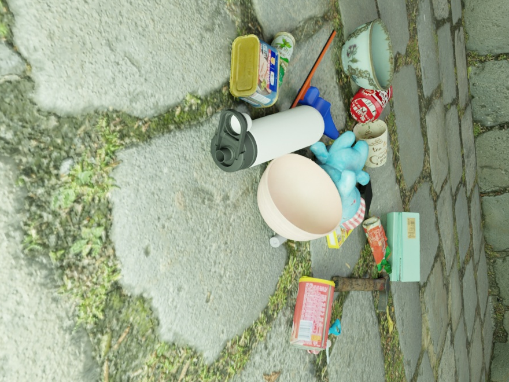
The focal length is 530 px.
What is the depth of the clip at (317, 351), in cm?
103.2
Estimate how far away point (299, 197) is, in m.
0.833
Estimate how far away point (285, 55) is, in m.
0.876
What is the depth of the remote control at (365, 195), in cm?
127.4
